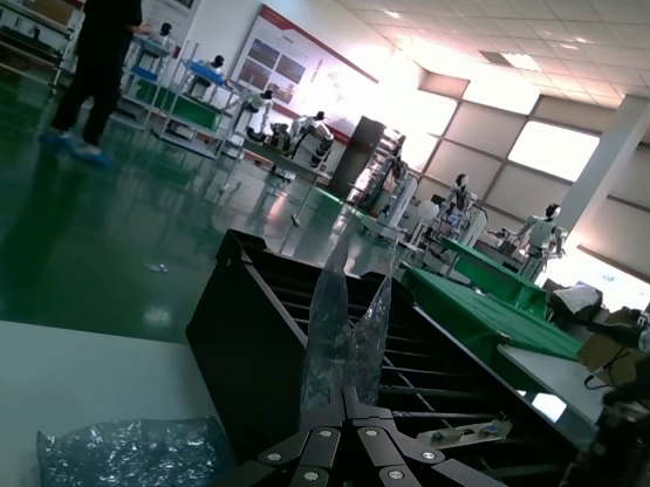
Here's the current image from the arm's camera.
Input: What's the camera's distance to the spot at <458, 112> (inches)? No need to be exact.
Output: 337
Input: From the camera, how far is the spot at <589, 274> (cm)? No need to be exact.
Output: 652
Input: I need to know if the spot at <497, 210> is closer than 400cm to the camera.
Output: No.
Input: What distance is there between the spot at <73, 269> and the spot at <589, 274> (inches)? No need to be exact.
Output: 259
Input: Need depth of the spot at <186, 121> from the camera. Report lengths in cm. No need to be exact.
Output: 639
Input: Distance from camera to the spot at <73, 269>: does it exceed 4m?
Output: No.
